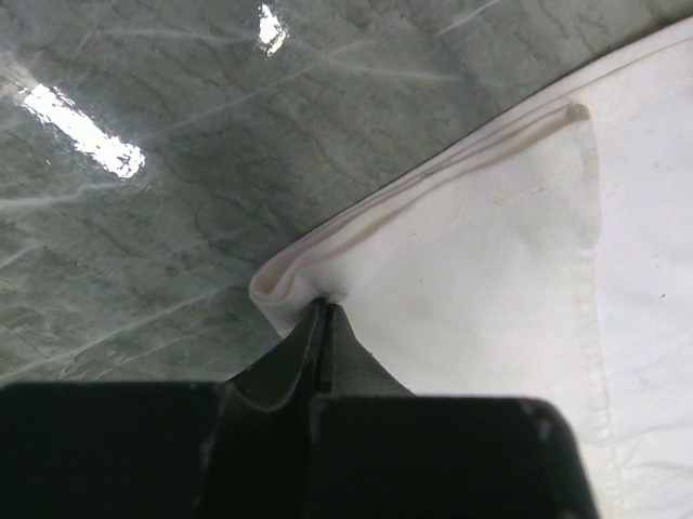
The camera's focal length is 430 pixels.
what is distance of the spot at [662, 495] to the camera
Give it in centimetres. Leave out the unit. 30.5
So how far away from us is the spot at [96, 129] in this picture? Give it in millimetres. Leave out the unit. 107
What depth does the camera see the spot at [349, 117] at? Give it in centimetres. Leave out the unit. 12.4
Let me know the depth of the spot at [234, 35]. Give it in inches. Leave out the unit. 4.2
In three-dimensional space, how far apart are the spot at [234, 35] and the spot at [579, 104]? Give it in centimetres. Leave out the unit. 11.4
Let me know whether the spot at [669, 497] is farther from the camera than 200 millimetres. Yes.
